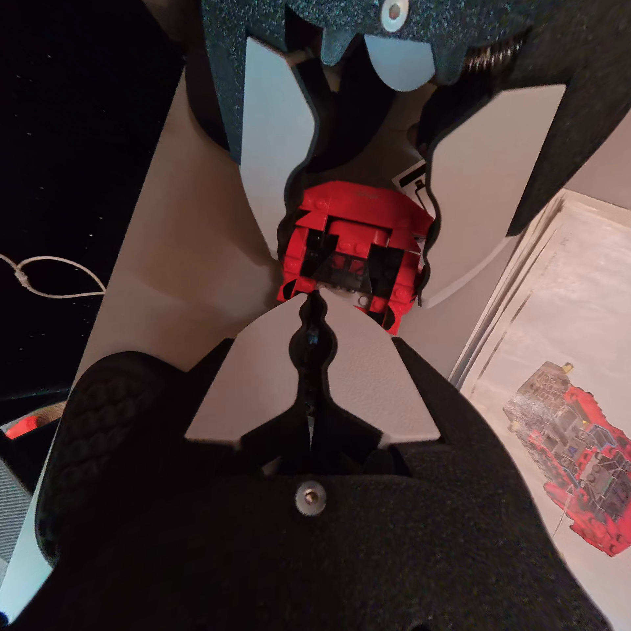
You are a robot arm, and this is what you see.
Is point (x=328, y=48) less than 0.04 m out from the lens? Nope
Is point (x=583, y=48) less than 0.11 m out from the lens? Yep
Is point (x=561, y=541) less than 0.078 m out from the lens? Nope
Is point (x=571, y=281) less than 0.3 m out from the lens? Yep
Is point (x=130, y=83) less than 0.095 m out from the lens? Nope
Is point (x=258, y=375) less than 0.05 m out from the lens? Nope
